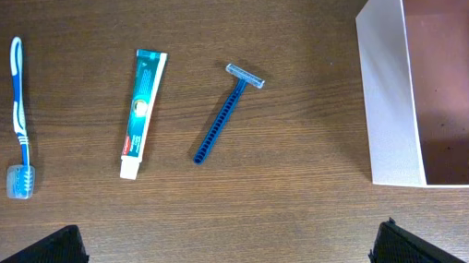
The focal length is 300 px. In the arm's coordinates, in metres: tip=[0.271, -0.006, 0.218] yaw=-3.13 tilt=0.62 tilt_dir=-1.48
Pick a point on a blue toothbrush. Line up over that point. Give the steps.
Blue toothbrush: pixel (20, 172)
Spot straight below the gripper: (241, 201)
Gap right in the image ≈ -0.239 m
Gap up in the image ≈ 0.029 m
Image right, in the arm's axes = (cos(yaw), sin(yaw)) = (cos(-3.13), sin(-3.13)) = (-1.000, -0.012)
Image up, in the arm's axes = (-sin(yaw), cos(yaw)) = (0.012, -1.000)
Move = gap right * image right + gap up * image up = -0.239 * (-1.000, -0.012) + 0.029 * (0.012, -1.000) = (0.239, -0.026) m
Target = tip + move = (0.271, -0.006) + (0.239, -0.026) = (0.510, -0.032) m
Length of the move = sqrt(0.239^2 + (-0.026)^2) = 0.240 m
Lined up before moving (within 0.02 m)? 0.240 >= 0.02, so no
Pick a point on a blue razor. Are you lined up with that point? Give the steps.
Blue razor: pixel (246, 77)
Spot straight below the gripper: (241, 201)
Gap right in the image ≈ 0.005 m
Gap up in the image ≈ 0.132 m
Image right, in the arm's axes = (cos(yaw), sin(yaw)) = (cos(-3.13), sin(-3.13)) = (-1.000, -0.012)
Image up, in the arm's axes = (-sin(yaw), cos(yaw)) = (0.012, -1.000)
Move = gap right * image right + gap up * image up = 0.005 * (-1.000, -0.012) + 0.132 * (0.012, -1.000) = (-0.003, -0.132) m
Target = tip + move = (0.271, -0.006) + (-0.003, -0.132) = (0.268, -0.138) m
Length of the move = sqrt((-0.003)^2 + (-0.132)^2) = 0.132 m
Lined up (within 0.02 m)? 0.132 >= 0.02, so no
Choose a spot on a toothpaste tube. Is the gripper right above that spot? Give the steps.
Toothpaste tube: pixel (151, 60)
Spot straight below the gripper: (241, 201)
Gap right in the image ≈ -0.102 m
Gap up in the image ≈ 0.156 m
Image right, in the arm's axes = (cos(yaw), sin(yaw)) = (cos(-3.13), sin(-3.13)) = (-1.000, -0.012)
Image up, in the arm's axes = (-sin(yaw), cos(yaw)) = (0.012, -1.000)
Move = gap right * image right + gap up * image up = -0.102 * (-1.000, -0.012) + 0.156 * (0.012, -1.000) = (0.104, -0.155) m
Target = tip + move = (0.271, -0.006) + (0.104, -0.155) = (0.375, -0.161) m
Length of the move = sqrt(0.104^2 + (-0.155)^2) = 0.187 m
Lined up (within 0.02 m)? 0.187 >= 0.02, so no
